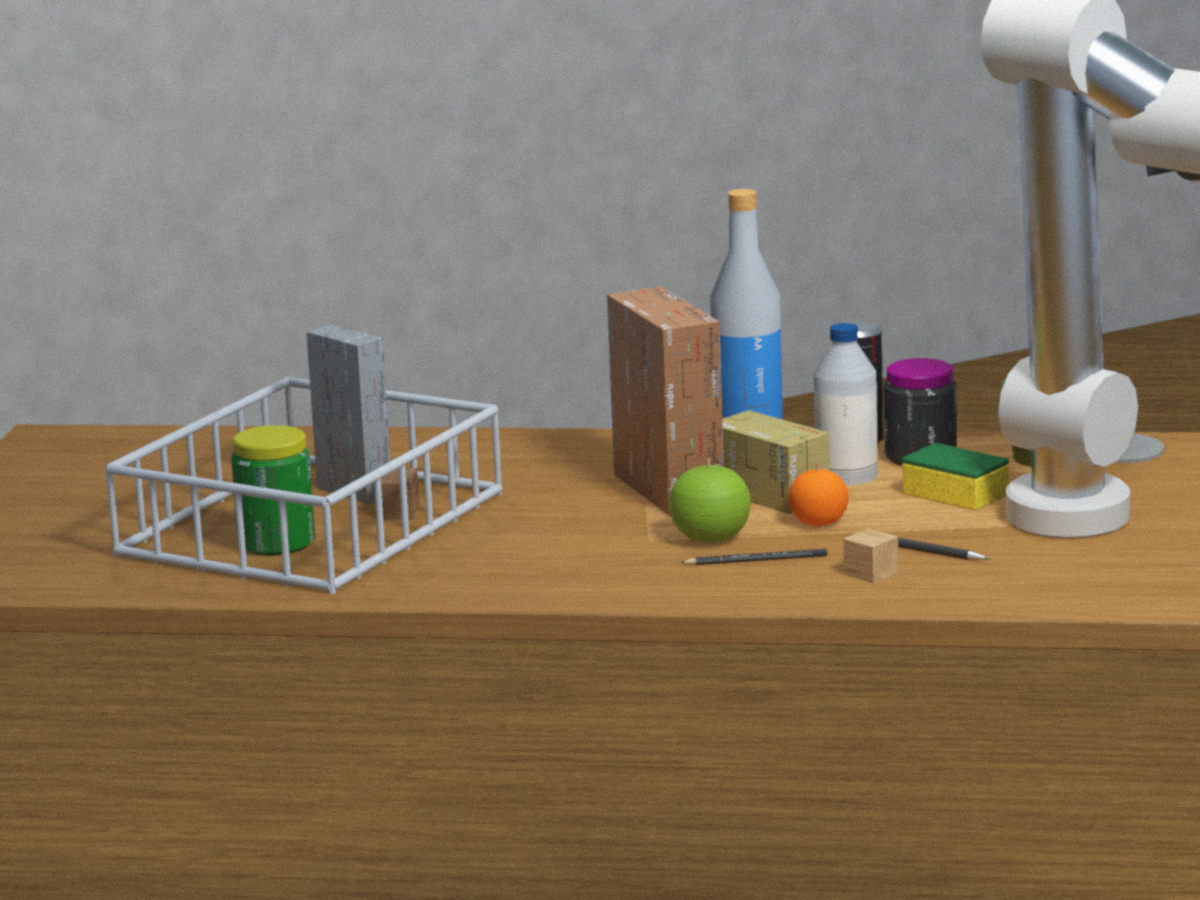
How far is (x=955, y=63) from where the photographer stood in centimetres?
700.7

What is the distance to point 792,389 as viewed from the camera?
7029mm

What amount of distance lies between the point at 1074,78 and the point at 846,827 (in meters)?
1.967

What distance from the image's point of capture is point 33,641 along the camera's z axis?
5.871 m

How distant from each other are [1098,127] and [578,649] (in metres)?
2.113

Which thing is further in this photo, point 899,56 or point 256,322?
point 899,56

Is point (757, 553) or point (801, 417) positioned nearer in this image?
point (757, 553)

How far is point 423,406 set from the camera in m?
6.626

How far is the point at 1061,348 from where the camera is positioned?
11.209ft

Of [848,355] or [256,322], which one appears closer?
[848,355]

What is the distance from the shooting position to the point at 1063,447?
344.3 centimetres

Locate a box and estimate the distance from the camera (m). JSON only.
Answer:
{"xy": [771, 455], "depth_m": 3.562}

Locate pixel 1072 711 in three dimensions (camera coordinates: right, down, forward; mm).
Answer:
(752, 416, 5402)

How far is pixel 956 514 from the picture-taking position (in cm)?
354.4

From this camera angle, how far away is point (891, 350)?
712.2 cm

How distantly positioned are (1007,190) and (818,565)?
3.850 metres

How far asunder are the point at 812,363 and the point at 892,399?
3364mm

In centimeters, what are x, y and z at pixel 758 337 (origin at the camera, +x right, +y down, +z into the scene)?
(17.1, -12.1, 366.4)

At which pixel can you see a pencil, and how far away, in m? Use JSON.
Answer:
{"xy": [757, 557], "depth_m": 3.431}
